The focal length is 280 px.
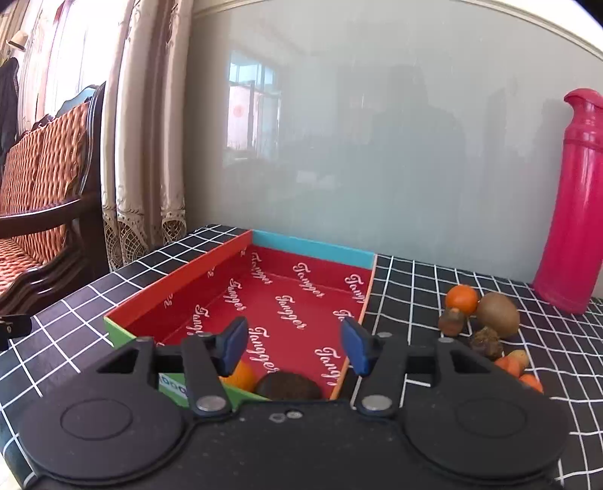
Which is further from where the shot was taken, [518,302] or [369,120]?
[369,120]

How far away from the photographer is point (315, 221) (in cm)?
55.8

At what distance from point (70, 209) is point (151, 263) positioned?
0.355m

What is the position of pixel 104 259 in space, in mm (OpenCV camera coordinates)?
(-522, 6, 647)

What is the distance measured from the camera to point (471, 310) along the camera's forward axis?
279 mm

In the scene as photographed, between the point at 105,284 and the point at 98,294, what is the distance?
0.090 feet

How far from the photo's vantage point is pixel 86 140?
55.7 cm

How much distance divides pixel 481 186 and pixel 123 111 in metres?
0.722

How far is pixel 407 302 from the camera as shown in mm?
334

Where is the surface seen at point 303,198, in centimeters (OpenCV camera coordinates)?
(1.9, -11.6, 55.1)

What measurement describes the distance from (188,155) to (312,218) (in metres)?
0.349

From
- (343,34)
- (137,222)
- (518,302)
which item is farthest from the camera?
(137,222)

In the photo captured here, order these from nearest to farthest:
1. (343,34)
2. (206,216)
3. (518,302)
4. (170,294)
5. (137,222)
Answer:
(170,294), (518,302), (343,34), (137,222), (206,216)

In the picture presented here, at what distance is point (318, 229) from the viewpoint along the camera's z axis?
56.0cm

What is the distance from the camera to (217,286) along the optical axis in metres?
0.314

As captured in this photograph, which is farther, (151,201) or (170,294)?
(151,201)

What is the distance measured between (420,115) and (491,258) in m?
0.295

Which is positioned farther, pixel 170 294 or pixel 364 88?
pixel 364 88

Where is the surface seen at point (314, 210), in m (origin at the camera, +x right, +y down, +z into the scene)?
(0.041, -0.093, 0.550)

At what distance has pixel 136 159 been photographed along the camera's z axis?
0.513 meters

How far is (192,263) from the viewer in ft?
0.872

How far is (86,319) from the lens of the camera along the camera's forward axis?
0.800 feet

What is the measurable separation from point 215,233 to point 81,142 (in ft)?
1.645
